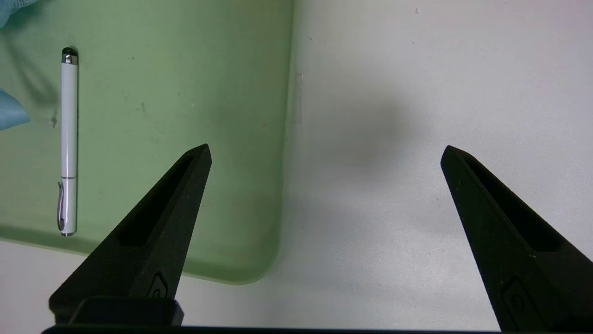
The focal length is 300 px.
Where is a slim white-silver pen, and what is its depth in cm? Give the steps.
Location: (69, 138)
Endpoints: (67, 236), (70, 47)
Size in pixels = √((70 - 67)² + (236 - 47)²) = 189 px
True size ≈ 14.1 cm
Depth = focal length · true size / size in pixels = 300 · 14.1 / 189 = 22.4 cm
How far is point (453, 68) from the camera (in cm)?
17.4
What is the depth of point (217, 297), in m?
0.227
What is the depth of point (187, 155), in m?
0.107
